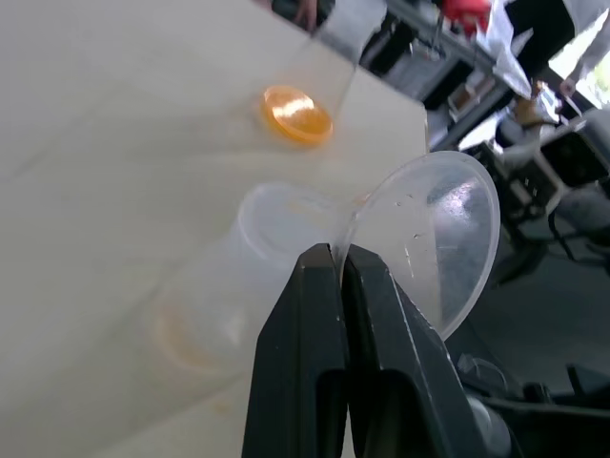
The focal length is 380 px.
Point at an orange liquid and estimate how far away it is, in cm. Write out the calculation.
Pixel: (291, 112)
Opposite edges: (264, 92), (327, 138)
Apparent span = sqrt((327 - 264)^2 + (138 - 92)^2) = 78 px
True span ≈ 9.5 cm
Distance = focal length * true span / apparent span = 380 * 9.5 / 78 = 46.3 cm
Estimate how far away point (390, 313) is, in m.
0.066
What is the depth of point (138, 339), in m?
0.240
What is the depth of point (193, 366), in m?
0.244
